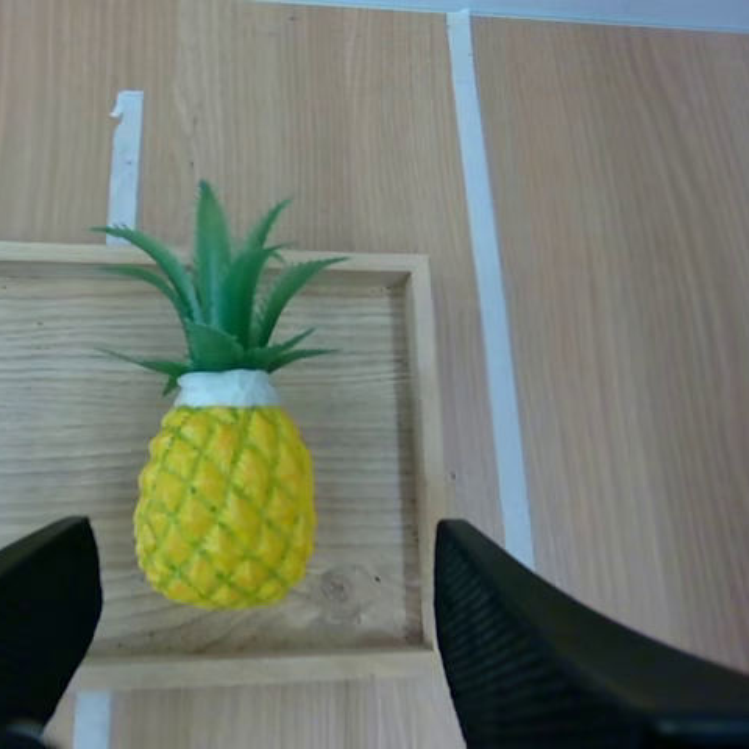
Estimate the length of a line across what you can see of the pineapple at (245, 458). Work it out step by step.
Physical size: about 12.7 cm
Endpoints: (213, 191), (263, 604)
Size in the image = sqrt((263 - 213)^2 + (604 - 191)^2) = 416 px
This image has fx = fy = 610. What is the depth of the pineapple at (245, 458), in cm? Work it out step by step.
Distance from the camera = focal length * physical size / size in the image = 610 * 12.7 / 416 = 18.6 cm
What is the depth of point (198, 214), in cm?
19.0
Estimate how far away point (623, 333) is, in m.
0.28
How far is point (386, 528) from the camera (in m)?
0.24
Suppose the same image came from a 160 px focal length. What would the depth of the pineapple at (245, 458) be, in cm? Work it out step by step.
Distance from the camera = focal length * physical size / size in the image = 160 * 12.7 / 416 = 4.9 cm
